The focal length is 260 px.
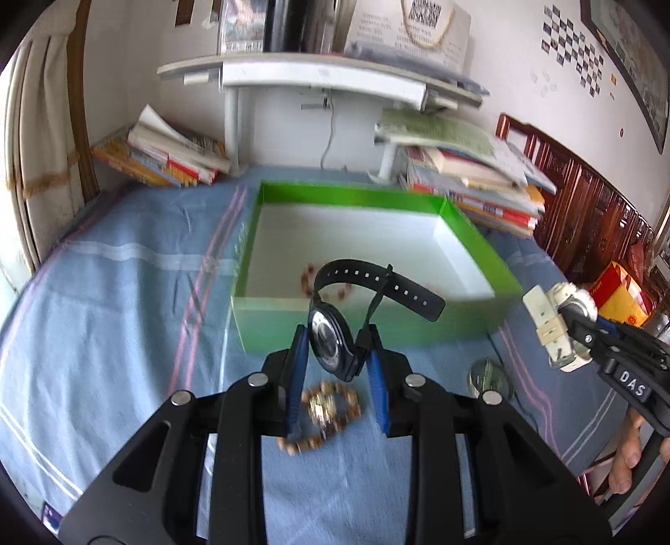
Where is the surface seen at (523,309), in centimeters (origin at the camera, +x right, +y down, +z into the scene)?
(27.1, 6.2, 29.4)

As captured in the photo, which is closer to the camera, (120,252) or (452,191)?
(120,252)

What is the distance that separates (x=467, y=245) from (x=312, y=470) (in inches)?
12.32

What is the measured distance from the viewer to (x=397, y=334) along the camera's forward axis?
0.704 ft

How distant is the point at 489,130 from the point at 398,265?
0.548 metres

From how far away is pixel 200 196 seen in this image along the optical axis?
399 mm

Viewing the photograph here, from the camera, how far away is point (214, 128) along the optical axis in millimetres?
484

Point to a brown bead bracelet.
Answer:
(307, 278)

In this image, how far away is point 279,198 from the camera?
1.078 ft

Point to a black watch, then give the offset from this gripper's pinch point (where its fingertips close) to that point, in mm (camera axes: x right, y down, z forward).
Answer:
[335, 342], offset (1, -1, -20)

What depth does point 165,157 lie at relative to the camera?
0.375 meters

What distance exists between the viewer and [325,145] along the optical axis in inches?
22.04

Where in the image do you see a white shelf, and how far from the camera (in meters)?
[318,79], 0.236 meters

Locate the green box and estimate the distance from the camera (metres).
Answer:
(473, 247), 0.300 metres

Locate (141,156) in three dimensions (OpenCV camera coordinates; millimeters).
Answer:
(-371, -212, 360)

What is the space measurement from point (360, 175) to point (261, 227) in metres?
0.345

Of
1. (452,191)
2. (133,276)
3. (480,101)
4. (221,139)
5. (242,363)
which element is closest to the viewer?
(242,363)

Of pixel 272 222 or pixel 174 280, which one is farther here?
pixel 272 222

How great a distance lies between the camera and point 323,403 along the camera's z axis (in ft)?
0.585

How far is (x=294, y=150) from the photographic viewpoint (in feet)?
1.837

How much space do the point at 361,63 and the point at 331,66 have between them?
0.036 metres
